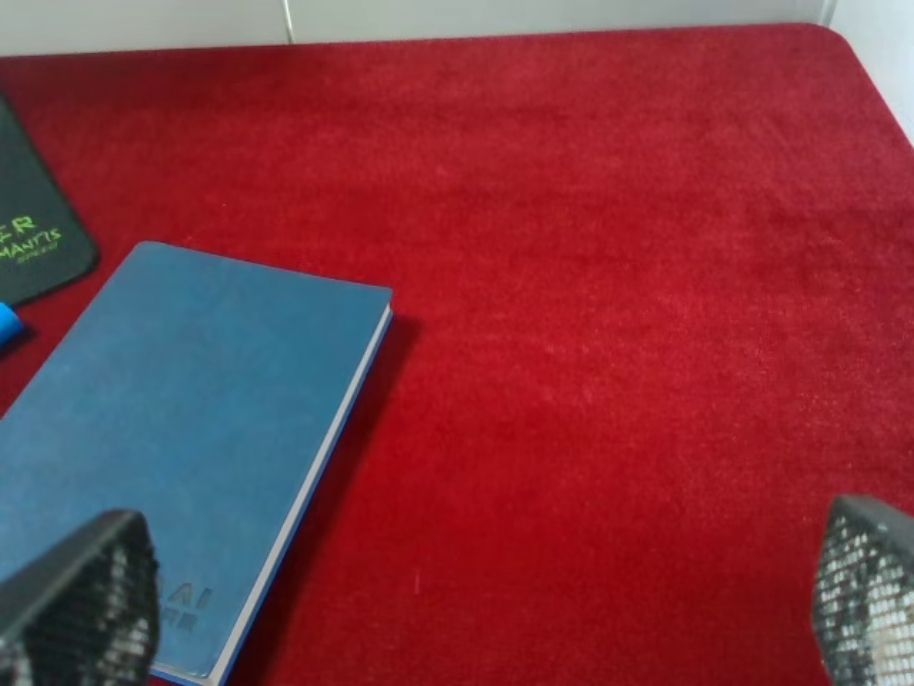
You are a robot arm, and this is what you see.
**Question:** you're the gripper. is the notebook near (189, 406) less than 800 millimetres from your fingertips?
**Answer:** yes

